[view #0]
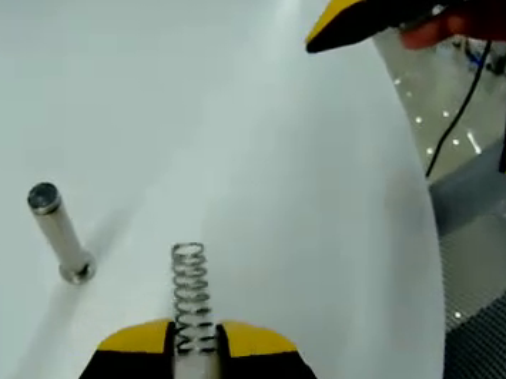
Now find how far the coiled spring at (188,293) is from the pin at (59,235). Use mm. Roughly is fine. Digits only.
65
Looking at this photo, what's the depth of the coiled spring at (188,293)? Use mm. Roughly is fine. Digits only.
131
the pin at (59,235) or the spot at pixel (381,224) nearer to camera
pin at (59,235)
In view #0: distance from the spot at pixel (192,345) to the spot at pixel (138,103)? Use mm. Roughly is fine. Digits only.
173
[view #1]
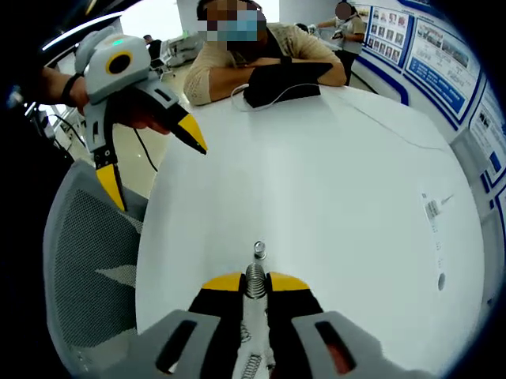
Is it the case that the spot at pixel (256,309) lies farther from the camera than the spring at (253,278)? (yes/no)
yes
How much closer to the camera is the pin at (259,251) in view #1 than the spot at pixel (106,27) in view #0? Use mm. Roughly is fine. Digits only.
126
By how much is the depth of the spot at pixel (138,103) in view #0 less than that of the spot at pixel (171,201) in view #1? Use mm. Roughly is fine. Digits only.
50
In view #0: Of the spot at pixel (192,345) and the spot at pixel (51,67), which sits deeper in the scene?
spot at pixel (51,67)
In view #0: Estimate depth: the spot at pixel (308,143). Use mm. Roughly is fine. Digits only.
228
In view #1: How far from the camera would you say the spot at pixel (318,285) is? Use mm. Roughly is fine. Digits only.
189
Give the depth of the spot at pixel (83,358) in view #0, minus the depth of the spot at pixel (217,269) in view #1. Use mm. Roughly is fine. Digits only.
-108
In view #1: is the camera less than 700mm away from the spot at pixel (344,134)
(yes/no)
yes
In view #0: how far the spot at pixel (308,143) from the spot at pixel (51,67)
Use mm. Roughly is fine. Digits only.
238
